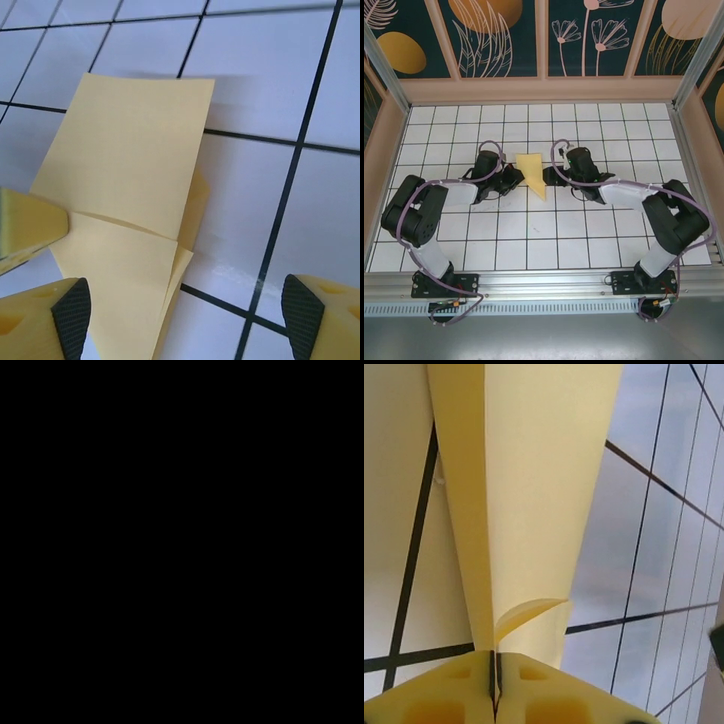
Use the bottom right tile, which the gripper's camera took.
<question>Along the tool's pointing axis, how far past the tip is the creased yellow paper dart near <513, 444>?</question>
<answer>About 3.0 inches along the axis.</answer>
